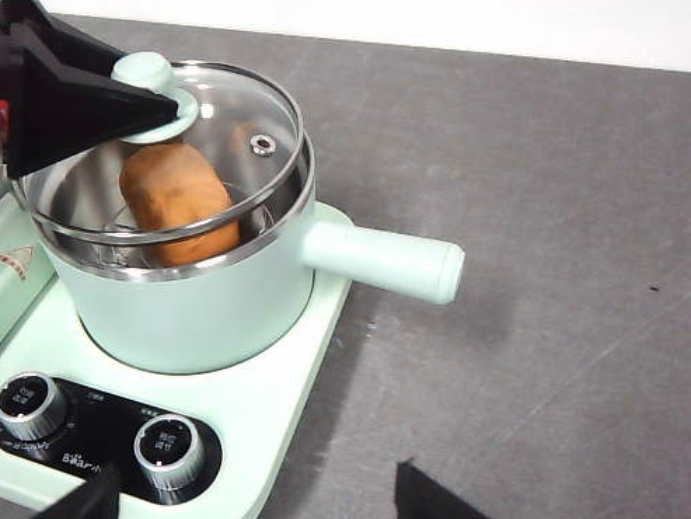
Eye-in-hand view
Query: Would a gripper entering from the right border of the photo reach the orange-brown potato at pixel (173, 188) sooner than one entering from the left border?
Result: No
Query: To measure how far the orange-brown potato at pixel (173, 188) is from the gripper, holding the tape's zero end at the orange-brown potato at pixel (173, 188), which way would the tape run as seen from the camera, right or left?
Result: Right
